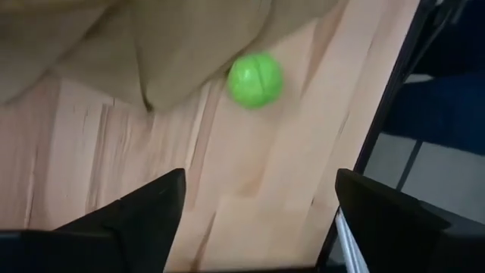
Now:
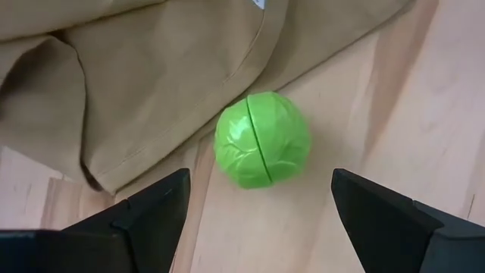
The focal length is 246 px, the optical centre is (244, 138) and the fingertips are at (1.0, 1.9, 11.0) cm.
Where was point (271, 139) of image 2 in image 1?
[267, 81]
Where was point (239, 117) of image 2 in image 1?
[250, 68]
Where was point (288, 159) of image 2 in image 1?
[273, 93]
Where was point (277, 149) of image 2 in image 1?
[270, 87]
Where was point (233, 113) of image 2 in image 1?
[244, 65]
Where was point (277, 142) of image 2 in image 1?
[270, 83]
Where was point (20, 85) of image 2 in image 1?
[95, 32]
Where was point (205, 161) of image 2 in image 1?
[214, 94]
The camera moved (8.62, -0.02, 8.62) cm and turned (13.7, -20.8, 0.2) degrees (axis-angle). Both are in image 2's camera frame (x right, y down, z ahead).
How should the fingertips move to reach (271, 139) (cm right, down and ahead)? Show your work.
In image 1: (267, 81)
Lens distortion: small
With the camera's turn undone = (267, 81) rotated by (-13.7, 20.8, -0.2) degrees = (363, 138)
Shift in x = 363 − 271 = 92 px
Pixels from centre = 363 − 244 = 119 px
Depth = (focal length × move right − pixels from centre × move ahead) / shift = (246 × 8.62 − 119 × 8.62) / 92 = (2120.52 − 1025.78) / 92 = 1094.74 / 92 = 11.9 cm
Right of the camera = (x − centre x) × depth / focal length = (271 − 244) × 11.9 / 246 = 1.3 cm
Down from the camera = (y − centre y) × depth / focal length = (139 − 138) × 11.9 / 246 = 0.0 cm
Offset = (right, down, depth) − fingertips = (1.3, 0.0, 11.9) − (1.0, 1.9, 11.0) = (0.3, -1.9, 0.9) cm
Between the fingers? maybe
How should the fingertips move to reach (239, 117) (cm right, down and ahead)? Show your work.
In image 1: (250, 68)
Lens distortion: small
With the camera's turn undone = (250, 68) rotated by (-13.7, 20.8, -0.2) degrees = (342, 126)
Shift in x = 342 − 239 = 103 px
Pixels from centre = 342 − 244 = 98 px
Depth = (focal length × move right − pixels from centre × move ahead) / shift = (246 × 8.62 − 98 × 8.62) / 103 = (2120.52 − 844.76) / 103 = 1275.76 / 103 = 12.4 cm
Right of the camera = (x − centre x) × depth / focal length = (239 − 244) × 12.4 / 246 = -0.3 cm
Down from the camera = (y − centre y) × depth / focal length = (117 − 138) × 12.4 / 246 = -1.1 cm
Offset = (right, down, depth) − fingertips = (-0.3, -1.1, 12.4) − (1.0, 1.9, 11.0) = (-1.3, -3.0, 1.4) cm
Between the fingers? no
